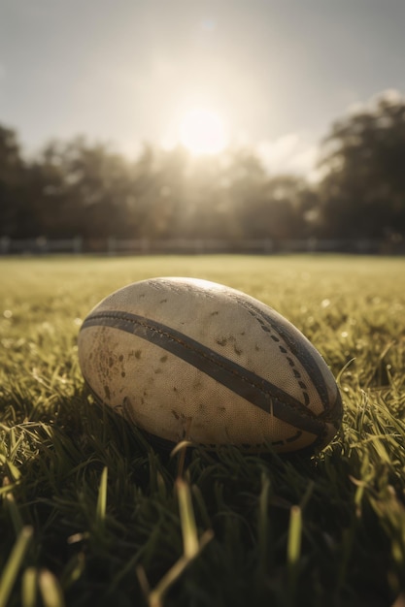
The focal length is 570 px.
Does the grass blade at (186,520) appear deeper in the image than the rugby ball at (207,368)?
=> no
The rugby ball at (207,368) to the grass blade at (186,520), how far? Round it. Say it as you would aloud.
=> twenty-one centimetres
When you look at this picture and think about how far things are from the camera, which would you say is nearer, the point at (8,397) or the point at (194,375)?
=> the point at (194,375)
Between the point at (194,375) and the point at (8,397), how far is it? Round it. Say it as you would aloud.
=> thirty-one centimetres
Distance from the point at (121,420) to the point at (273,330)? Round it. Say it as you would aloud.
=> nineteen centimetres
Give me the depth of the point at (273,330). Round it. Say it as you would aloud.
=> sixty centimetres
distance from camera to the point at (121,420)? Round it. Say it as you would aloud.
=> sixty-two centimetres
